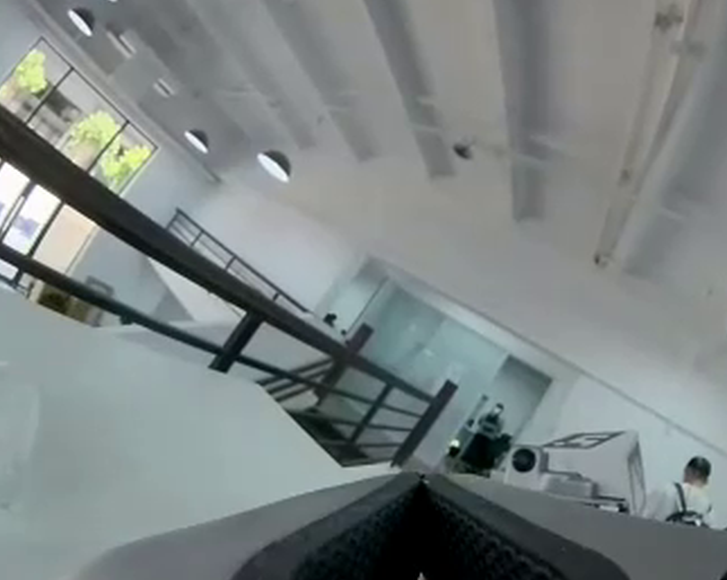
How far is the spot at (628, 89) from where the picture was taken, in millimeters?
Relative to the camera, the spot at (628, 89) sits at a depth of 2102 millimeters.
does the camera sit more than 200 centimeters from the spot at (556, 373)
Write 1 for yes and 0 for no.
1
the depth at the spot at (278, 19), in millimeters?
The z-distance from the camera to the spot at (278, 19) is 3918 millimeters.
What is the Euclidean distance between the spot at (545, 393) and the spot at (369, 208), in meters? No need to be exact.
The estimated distance from the spot at (369, 208) to the spot at (545, 393) is 4.46 meters.
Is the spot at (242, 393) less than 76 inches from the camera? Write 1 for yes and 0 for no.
1
